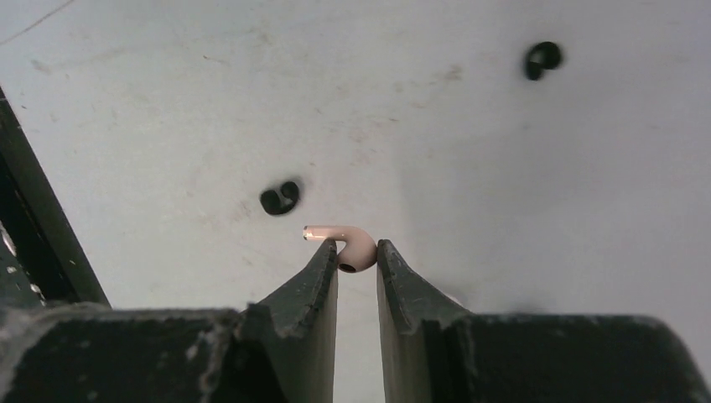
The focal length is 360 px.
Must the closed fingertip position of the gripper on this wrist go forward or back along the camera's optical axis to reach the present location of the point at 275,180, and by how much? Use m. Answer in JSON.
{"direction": "forward", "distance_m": 0.095}

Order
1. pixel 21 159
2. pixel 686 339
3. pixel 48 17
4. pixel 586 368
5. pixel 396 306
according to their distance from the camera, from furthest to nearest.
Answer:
1. pixel 686 339
2. pixel 21 159
3. pixel 48 17
4. pixel 396 306
5. pixel 586 368

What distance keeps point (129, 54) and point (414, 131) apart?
0.18 meters

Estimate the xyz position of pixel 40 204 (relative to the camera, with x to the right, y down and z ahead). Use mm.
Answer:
(-200, 2, 224)

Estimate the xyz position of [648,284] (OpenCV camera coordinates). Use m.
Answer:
(0.281, 0.080, 0.346)

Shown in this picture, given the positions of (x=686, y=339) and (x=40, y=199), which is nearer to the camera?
(x=40, y=199)

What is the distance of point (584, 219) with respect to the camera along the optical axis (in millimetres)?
307

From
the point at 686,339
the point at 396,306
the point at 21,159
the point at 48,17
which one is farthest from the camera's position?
the point at 686,339

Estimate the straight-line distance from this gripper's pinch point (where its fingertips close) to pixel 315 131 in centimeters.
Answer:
11.4

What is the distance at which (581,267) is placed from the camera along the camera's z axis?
1.055 ft

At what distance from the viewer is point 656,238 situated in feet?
1.08

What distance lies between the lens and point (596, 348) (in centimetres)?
3.2

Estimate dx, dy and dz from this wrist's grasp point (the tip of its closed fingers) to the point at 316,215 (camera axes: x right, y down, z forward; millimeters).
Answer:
(-29, -8, 108)

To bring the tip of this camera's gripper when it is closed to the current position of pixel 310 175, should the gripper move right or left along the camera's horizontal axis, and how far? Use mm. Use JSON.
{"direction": "left", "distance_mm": 32}

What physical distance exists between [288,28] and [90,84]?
12.0 centimetres

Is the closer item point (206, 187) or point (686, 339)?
point (206, 187)

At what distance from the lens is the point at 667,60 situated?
27.6 cm

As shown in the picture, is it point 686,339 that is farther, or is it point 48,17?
point 686,339

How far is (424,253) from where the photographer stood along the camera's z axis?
0.28 metres

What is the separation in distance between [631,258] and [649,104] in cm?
13.9

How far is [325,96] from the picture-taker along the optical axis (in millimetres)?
234

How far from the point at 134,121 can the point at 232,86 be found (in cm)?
6.3

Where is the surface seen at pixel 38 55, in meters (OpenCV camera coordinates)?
(-0.177, -0.081, 0.198)

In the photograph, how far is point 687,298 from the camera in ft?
1.19

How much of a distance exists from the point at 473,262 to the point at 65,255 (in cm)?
29.4

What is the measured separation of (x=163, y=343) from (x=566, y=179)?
0.32m

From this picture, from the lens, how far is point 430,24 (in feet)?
0.77
